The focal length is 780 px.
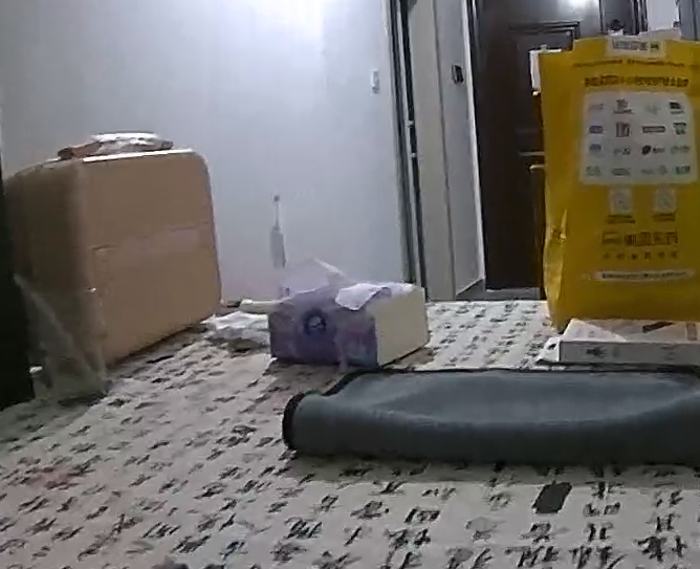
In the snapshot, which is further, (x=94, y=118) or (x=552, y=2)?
(x=552, y=2)

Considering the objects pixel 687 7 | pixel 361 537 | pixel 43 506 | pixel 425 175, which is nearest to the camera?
pixel 361 537

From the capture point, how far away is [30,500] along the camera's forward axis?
492 mm

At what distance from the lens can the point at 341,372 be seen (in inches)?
29.07

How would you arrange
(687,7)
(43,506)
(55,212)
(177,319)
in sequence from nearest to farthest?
(43,506)
(55,212)
(177,319)
(687,7)

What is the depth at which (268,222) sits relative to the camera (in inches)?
131.66

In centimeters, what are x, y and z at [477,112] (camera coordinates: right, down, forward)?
(81.9, -115.5, 506.7)

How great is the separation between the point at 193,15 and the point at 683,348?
3.173 metres

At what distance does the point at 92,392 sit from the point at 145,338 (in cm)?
16.3

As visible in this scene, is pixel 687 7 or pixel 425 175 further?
pixel 425 175

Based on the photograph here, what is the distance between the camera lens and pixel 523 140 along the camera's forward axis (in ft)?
16.322

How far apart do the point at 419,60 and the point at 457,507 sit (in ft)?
14.269

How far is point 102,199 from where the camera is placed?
0.819 metres

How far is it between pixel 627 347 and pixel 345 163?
2839 mm

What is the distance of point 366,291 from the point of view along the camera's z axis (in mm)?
742

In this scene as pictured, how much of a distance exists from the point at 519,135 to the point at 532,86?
342 millimetres

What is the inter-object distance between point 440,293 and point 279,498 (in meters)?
4.219

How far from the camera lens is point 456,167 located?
192.33 inches

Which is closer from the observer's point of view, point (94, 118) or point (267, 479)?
point (267, 479)

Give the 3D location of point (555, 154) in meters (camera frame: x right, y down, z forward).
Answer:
(0.220, -0.145, 0.822)

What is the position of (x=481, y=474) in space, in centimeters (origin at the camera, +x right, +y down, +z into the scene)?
(8.0, 11.6, 46.1)

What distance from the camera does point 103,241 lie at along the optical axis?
820 mm

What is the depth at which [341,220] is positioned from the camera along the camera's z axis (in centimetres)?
337.3
